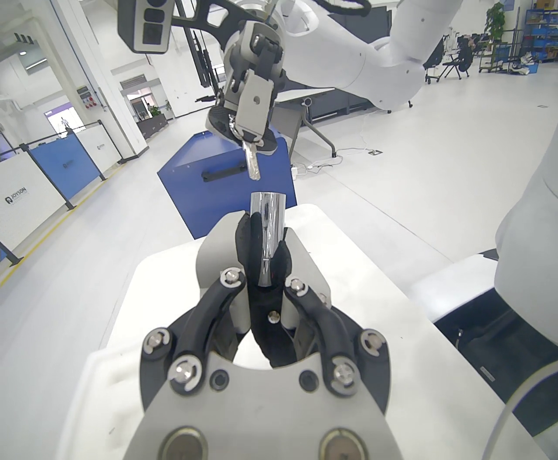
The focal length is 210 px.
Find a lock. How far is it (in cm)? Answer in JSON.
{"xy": [267, 234], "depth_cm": 12.2}
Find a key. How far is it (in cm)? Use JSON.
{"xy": [253, 163], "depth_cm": 15.0}
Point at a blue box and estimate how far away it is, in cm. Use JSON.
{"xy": [226, 172], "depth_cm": 63.0}
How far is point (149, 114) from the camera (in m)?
6.19
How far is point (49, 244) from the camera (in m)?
2.51
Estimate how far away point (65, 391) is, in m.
0.97
